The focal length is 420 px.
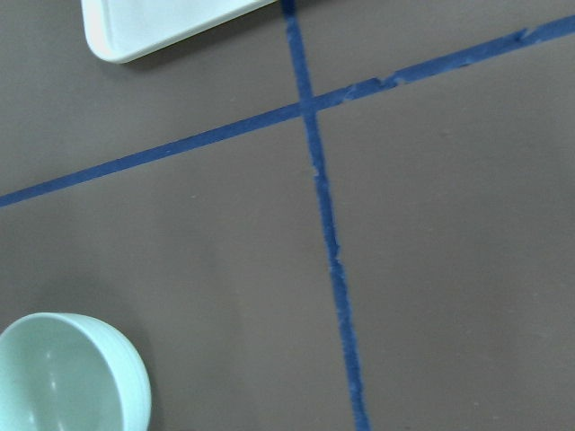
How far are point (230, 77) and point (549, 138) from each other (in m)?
0.211

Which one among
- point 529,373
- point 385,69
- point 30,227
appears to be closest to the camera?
point 529,373

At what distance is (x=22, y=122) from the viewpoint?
0.381 m

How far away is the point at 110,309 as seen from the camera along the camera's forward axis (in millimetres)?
339

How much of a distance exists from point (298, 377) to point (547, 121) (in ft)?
0.720

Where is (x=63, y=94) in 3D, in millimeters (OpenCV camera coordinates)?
(-197, -105, 364)

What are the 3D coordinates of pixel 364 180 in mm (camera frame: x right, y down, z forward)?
(49, -22, 269)

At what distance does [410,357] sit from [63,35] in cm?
38.4

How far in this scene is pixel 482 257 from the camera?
244mm

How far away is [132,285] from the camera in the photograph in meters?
0.332

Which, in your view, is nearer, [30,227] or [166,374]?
[166,374]

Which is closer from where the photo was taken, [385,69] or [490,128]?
[490,128]

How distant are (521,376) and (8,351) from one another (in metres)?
0.347

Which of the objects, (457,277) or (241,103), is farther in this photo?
(241,103)

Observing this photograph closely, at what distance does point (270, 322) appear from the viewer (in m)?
0.289

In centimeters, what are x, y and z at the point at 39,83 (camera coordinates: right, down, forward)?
(-22.5, -11.9, 37.4)

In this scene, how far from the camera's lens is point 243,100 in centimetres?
30.1

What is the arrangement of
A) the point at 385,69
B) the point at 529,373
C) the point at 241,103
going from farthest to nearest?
the point at 241,103, the point at 385,69, the point at 529,373

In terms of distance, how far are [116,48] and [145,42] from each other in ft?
0.101

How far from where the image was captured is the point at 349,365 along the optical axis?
10.59 inches

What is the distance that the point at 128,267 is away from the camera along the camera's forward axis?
0.334 m

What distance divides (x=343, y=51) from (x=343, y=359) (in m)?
0.203

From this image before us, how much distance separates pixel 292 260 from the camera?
28.5cm
